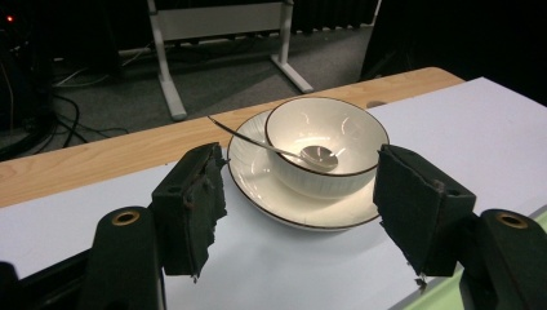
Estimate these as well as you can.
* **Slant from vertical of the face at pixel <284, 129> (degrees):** 30
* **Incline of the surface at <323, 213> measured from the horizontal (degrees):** 15
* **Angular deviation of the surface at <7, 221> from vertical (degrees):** 90
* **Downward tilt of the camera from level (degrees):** 43
